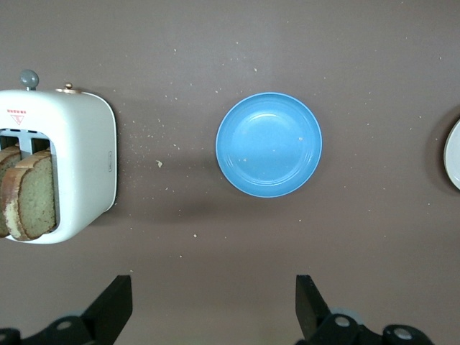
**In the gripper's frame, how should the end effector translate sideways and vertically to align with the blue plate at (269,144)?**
82 mm to the right, 88 mm up

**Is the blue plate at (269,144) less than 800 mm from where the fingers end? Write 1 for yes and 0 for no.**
1

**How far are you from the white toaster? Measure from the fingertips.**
Approximately 330 mm

